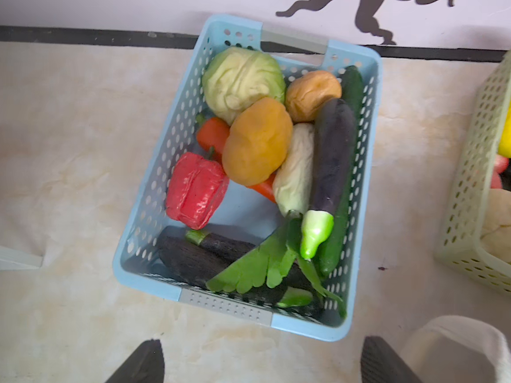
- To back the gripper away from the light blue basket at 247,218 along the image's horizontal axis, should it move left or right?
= right
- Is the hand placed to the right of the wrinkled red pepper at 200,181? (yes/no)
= Yes
